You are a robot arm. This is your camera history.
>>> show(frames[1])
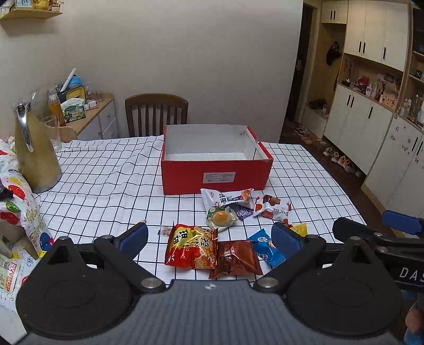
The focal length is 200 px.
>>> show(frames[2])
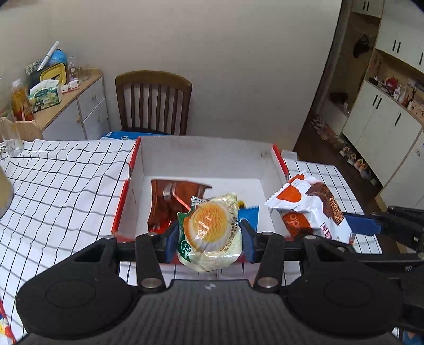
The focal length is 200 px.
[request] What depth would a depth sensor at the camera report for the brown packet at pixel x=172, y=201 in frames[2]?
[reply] 276 mm
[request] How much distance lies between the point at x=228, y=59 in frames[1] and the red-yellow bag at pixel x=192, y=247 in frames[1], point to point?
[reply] 1217 mm
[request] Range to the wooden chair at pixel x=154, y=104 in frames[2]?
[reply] 1052 mm
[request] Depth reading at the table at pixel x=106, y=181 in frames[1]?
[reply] 529 mm
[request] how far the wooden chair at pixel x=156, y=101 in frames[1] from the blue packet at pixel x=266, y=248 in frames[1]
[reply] 1161 mm
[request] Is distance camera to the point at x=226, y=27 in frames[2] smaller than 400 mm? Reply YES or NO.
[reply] NO
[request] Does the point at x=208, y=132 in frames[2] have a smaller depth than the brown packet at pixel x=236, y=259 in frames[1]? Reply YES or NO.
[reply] NO
